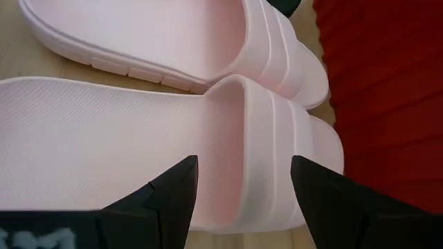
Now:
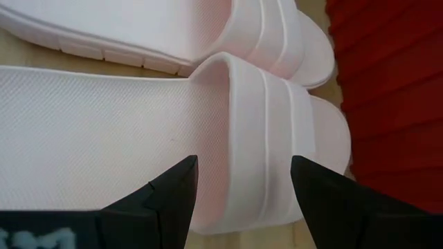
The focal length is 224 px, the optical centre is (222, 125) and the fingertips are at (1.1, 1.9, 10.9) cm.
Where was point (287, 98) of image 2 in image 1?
[290, 115]
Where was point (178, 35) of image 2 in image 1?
[193, 57]
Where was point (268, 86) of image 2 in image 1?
[275, 104]
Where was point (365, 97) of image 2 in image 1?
[356, 117]
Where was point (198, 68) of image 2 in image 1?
[213, 86]
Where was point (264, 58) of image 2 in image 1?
[270, 81]
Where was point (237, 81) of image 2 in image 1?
[251, 98]
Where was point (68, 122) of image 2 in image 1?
[93, 129]
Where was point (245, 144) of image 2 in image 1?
[255, 153]
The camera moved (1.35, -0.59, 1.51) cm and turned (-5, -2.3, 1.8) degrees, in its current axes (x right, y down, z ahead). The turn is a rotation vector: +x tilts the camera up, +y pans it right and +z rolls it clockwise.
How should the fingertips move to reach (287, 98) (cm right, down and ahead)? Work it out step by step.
Match in image 1: (290, 115)
Lens distortion: small
With the camera's turn undone = (290, 115) rotated by (5, 2.3, -1.8) degrees = (300, 93)
Disparity in x = 300 - 287 = 13 px
Pixels from centre = 300 - 222 = 78 px
Depth = (focal length · move right - pixels from centre · move ahead) / disparity = (224 · 1.35 - 78 · 1.51) / 13 = (302.4 - 117.78) / 13 = 184.62 / 13 = 14.2 cm
Right of the camera = (x - centre x) · depth / focal length = (287 - 222) · 14.2 / 224 = 4.1 cm
Down from the camera = (y - centre y) · depth / focal length = (98 - 125) · 14.2 / 224 = -1.7 cm
From the fingertips = (right, down, depth) - fingertips = (4.1, -1.7, 14.2) - (1.1, 1.9, 10.9) = (3.0, -3.6, 3.3) cm
Between the fingers? no
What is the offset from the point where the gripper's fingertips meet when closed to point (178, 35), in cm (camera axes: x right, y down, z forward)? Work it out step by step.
Match in image 1: (193, 57)
Lens distortion: small
With the camera's turn undone = (193, 57) rotated by (5, 2.3, -1.8) degrees = (199, 36)
Disparity in x = 199 - 178 = 21 px
Pixels from centre = 199 - 222 = -23 px
Depth = (focal length · move right - pixels from centre · move ahead) / disparity = (224 · 1.35 - (-23) · 1.51) / 21 = (302.4 - (-34.73)) / 21 = 337.13 / 21 = 16.1 cm
Right of the camera = (x - centre x) · depth / focal length = (178 - 222) · 16.1 / 224 = -3.2 cm
Down from the camera = (y - centre y) · depth / focal length = (35 - 125) · 16.1 / 224 = -6.5 cm
From the fingertips = (right, down, depth) - fingertips = (-3.2, -6.5, 16.1) - (1.1, 1.9, 10.9) = (-4.3, -8.4, 5.2) cm
Between the fingers? no
